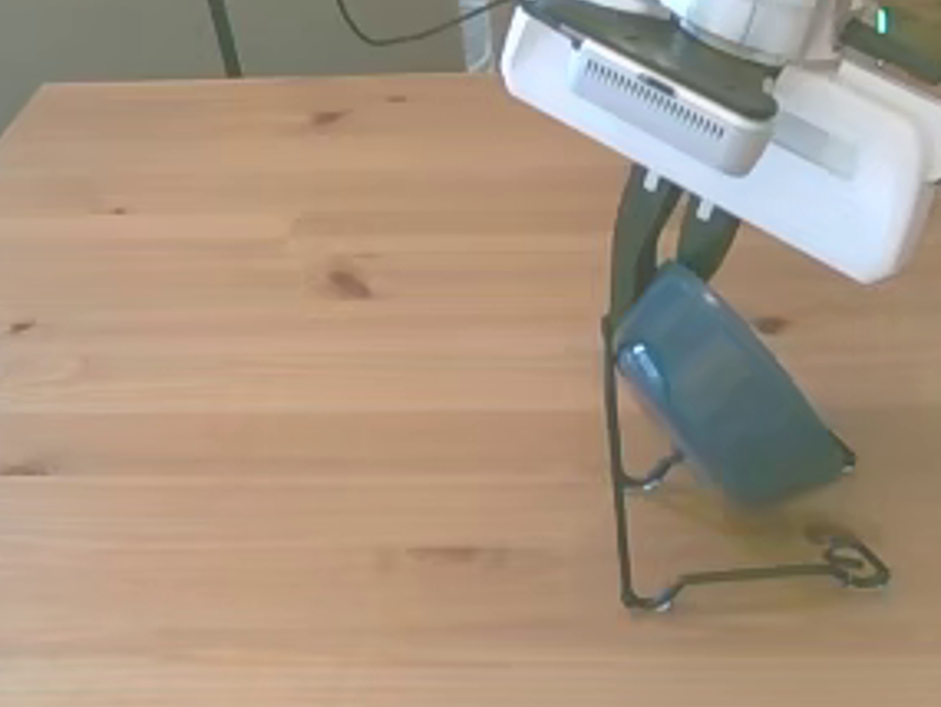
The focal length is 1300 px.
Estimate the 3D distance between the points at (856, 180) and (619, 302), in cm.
13.9
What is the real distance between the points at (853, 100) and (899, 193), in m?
0.04
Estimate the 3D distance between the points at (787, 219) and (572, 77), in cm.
11.5
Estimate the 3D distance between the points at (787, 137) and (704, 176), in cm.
4.2
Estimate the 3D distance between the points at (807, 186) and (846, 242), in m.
0.03
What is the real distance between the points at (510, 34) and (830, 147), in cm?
15.5
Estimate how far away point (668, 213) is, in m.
0.59
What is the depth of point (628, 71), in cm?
55.8
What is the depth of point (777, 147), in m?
0.53
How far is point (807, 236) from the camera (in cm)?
53.6
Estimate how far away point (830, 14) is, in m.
0.50
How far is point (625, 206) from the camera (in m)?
0.59
